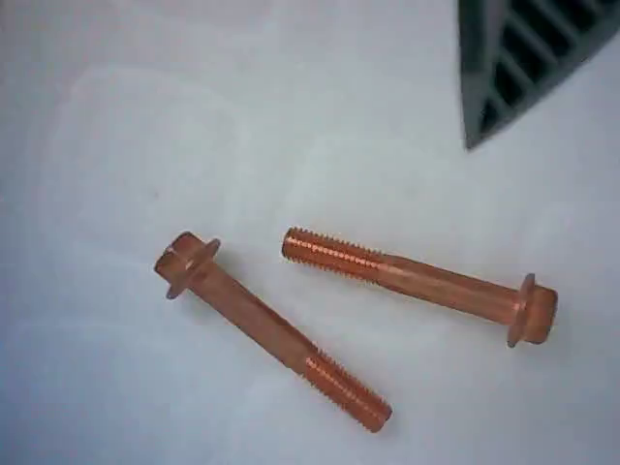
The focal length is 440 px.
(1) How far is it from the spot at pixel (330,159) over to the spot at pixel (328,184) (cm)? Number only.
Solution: 1.1
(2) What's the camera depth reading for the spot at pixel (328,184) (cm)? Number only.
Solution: 18.8
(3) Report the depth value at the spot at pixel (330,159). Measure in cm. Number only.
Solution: 18.9
